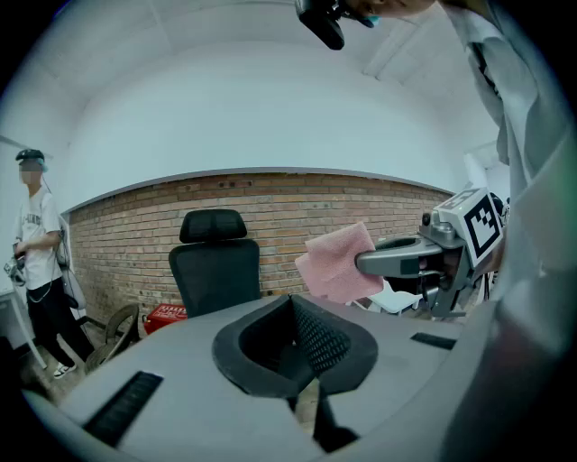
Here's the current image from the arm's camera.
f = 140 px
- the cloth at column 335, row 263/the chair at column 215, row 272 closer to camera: cloth
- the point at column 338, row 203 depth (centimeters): 101.4
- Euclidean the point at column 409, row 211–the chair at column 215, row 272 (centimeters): 183.4
